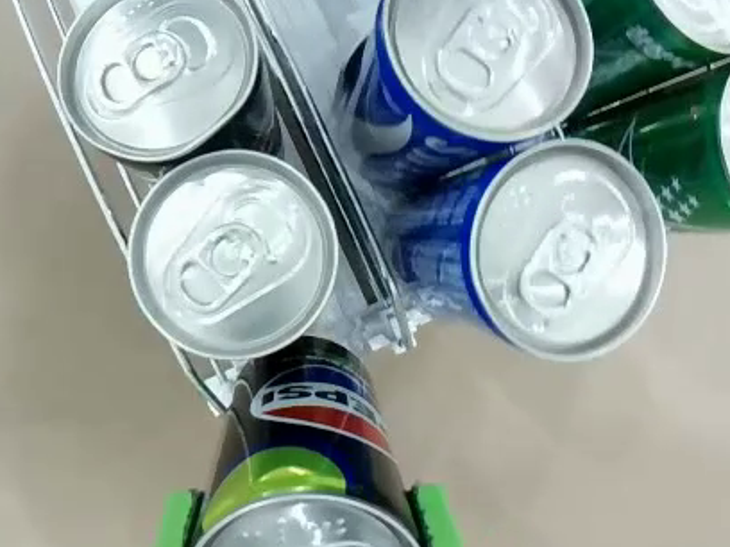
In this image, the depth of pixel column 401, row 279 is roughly 0.262 meters.
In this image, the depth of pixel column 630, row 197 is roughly 0.150 meters.
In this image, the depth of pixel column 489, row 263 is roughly 0.148 meters.
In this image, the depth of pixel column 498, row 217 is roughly 0.147 meters.
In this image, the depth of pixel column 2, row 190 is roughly 0.265 meters.
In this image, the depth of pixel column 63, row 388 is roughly 0.274 meters.
